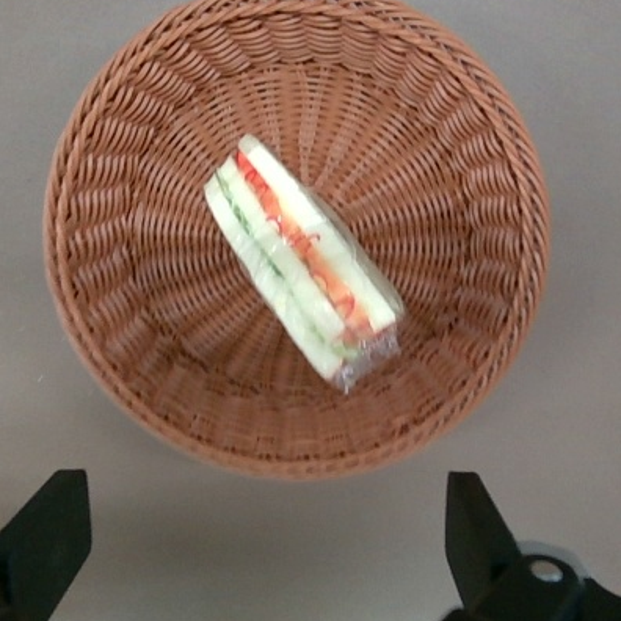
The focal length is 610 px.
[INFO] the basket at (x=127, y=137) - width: 28.9 centimeters
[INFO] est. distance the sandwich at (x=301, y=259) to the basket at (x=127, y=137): 13.9 centimeters
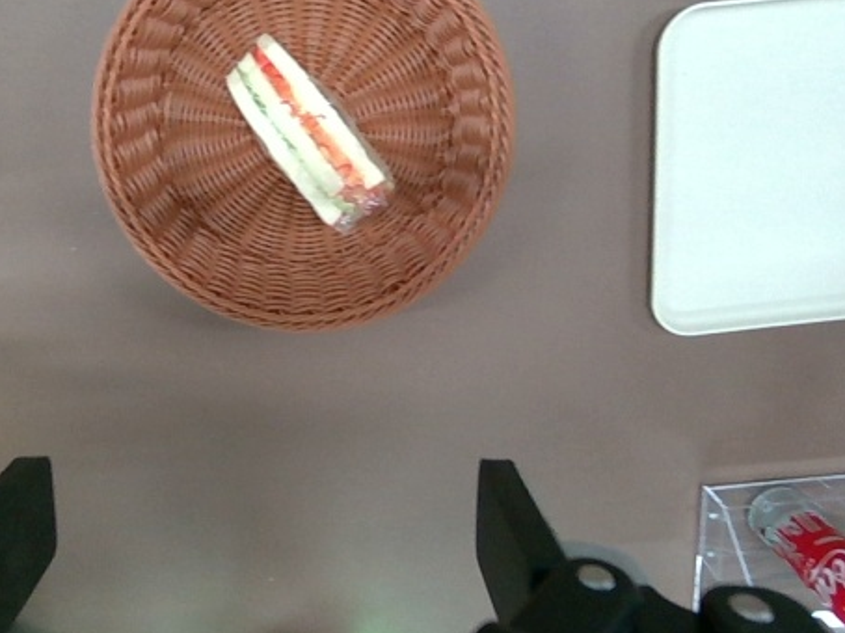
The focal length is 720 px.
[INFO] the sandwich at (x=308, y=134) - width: 5.3 centimeters
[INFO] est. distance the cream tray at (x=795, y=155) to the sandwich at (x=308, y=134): 39.6 centimeters
